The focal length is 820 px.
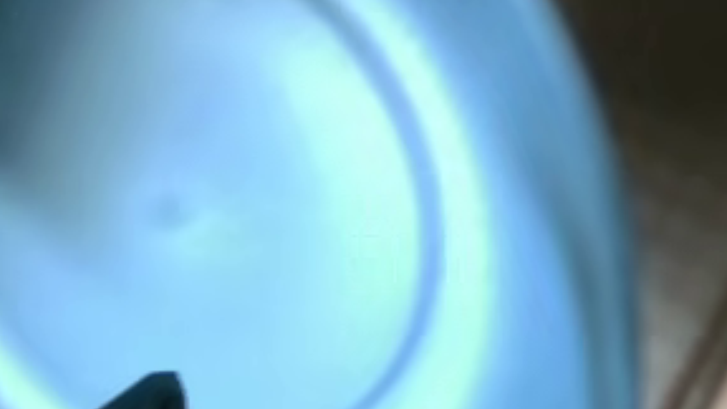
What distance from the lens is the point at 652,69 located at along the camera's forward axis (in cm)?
35.1

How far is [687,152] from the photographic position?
338 millimetres

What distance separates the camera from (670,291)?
336 mm

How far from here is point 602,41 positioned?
1.202ft

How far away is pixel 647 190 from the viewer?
34.6cm

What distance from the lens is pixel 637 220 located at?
0.347 m

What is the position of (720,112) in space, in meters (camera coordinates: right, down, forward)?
(0.153, -0.039, 0.332)

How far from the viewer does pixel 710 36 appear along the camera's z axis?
33.8 centimetres

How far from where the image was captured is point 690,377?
32.7 cm

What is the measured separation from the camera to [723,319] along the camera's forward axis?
321 mm
